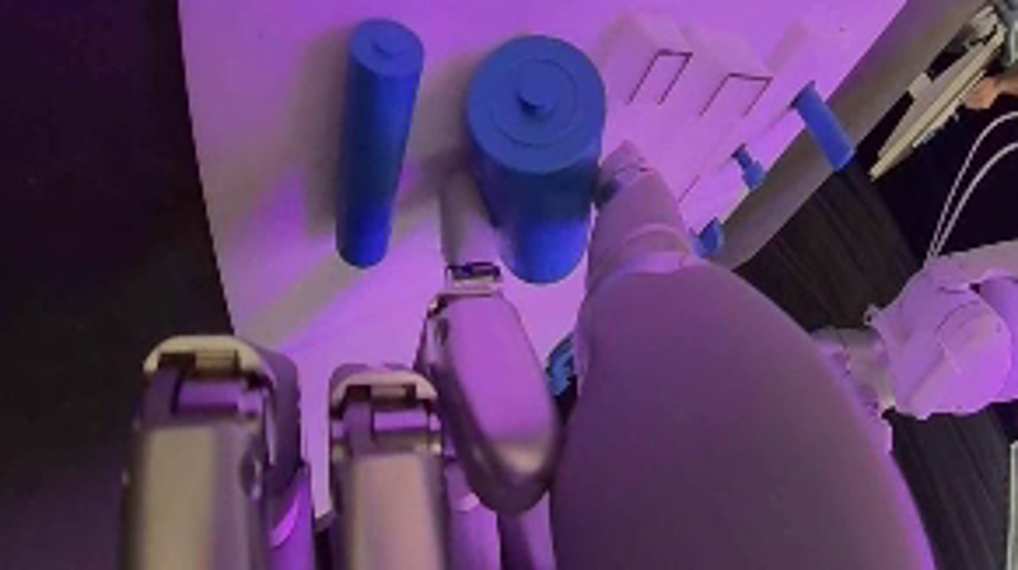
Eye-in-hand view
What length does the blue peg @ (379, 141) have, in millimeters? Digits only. 51
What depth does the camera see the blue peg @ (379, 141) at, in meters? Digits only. 0.087
